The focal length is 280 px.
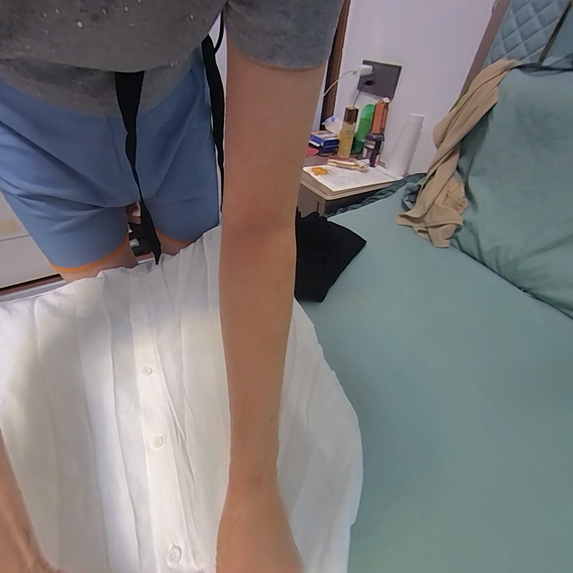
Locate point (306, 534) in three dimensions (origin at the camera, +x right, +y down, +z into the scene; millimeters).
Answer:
(18, 223, 251)

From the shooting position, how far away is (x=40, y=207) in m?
0.414

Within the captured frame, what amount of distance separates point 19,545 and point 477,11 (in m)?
1.233

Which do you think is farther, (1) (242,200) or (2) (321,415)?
(2) (321,415)

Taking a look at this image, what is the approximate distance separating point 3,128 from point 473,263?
0.849m

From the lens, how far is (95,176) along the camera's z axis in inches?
16.90

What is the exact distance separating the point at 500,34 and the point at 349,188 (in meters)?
0.489

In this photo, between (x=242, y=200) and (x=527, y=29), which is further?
(x=527, y=29)

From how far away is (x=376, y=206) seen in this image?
0.771m

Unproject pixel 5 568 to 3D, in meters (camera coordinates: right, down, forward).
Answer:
(-0.162, 0.162, 0.160)

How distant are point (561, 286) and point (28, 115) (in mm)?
878

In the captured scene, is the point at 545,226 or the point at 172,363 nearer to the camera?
the point at 172,363

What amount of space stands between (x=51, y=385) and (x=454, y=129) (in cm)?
86.9

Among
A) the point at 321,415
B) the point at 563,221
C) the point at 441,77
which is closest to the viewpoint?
the point at 321,415

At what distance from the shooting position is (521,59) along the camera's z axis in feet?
2.141

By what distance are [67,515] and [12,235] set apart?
44.43 inches

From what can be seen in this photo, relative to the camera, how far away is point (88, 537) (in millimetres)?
245

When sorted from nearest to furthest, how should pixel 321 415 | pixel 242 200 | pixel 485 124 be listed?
pixel 242 200 < pixel 321 415 < pixel 485 124

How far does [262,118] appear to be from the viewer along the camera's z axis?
0.196 metres

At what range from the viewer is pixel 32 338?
37.8cm

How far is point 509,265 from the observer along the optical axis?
0.564 m

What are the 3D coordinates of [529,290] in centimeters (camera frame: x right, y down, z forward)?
(47.7, 0.7, 54.6)

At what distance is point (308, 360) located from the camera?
0.367 metres
